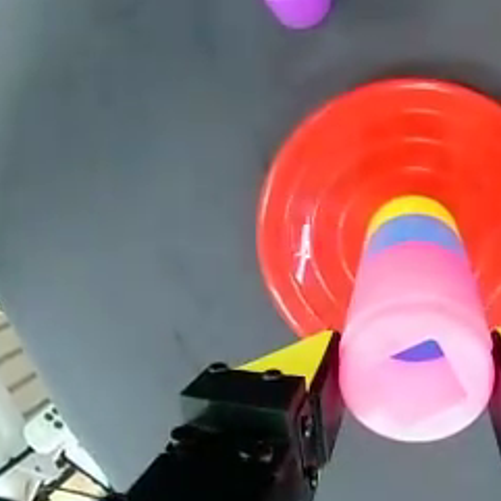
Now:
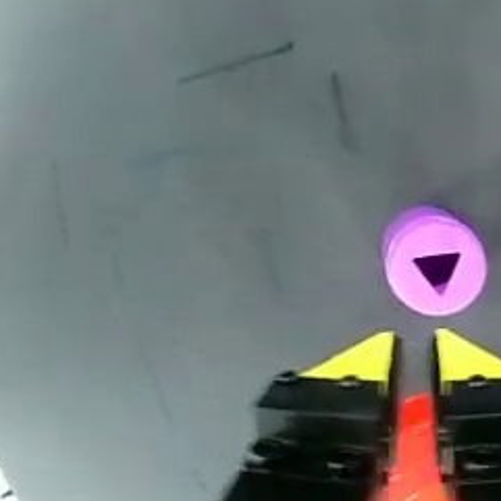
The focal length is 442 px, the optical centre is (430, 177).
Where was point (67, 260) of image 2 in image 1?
[71, 117]
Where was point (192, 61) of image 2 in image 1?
out of view
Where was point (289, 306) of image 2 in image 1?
[221, 71]
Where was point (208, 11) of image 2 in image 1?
out of view
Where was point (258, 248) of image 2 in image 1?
[197, 40]
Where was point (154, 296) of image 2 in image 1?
[132, 107]
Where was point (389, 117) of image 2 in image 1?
out of view
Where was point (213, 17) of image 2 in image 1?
out of view
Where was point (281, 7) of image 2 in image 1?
out of view
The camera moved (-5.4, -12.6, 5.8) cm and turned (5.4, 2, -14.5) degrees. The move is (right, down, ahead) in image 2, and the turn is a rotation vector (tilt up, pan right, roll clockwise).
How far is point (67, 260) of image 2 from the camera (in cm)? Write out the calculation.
In image 1: (71, 117)
Lens distortion: too large to triangulate
Depth by eye: about 16.8 cm
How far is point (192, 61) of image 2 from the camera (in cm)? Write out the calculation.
In image 1: out of view, so can't triangulate
Depth by eye: about 17.6 cm
